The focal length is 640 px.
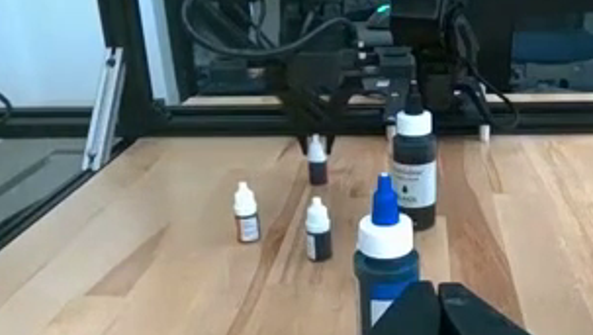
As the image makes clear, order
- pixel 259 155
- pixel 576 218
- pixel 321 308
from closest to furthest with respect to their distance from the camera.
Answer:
pixel 321 308
pixel 576 218
pixel 259 155

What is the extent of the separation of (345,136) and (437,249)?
0.990ft

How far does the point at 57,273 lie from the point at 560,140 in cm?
52.7

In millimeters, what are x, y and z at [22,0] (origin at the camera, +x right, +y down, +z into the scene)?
(-1450, -887, 3659)

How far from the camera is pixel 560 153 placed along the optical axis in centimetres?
65.4

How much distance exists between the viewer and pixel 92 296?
1.522 ft

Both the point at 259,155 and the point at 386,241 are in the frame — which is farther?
the point at 259,155

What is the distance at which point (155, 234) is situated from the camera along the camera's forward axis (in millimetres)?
549

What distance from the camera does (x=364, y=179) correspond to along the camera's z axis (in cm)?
63.1

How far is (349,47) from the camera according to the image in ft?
1.735

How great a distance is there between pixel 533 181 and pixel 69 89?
3596 millimetres

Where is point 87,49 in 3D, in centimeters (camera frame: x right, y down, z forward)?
(-116.1, -65.6, 379.4)

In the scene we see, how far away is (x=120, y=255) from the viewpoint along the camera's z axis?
1.705 ft

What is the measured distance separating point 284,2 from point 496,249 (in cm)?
26.3

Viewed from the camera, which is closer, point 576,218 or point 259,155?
point 576,218

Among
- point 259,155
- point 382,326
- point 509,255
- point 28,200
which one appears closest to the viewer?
point 382,326

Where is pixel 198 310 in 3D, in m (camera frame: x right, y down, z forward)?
(-0.064, 0.096, 0.434)

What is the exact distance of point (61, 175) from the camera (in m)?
0.706

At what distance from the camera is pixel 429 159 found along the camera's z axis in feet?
1.625

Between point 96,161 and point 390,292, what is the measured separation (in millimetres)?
487

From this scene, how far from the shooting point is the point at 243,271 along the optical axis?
0.478m

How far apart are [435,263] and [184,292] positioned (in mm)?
182

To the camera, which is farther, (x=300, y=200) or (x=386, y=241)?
(x=300, y=200)
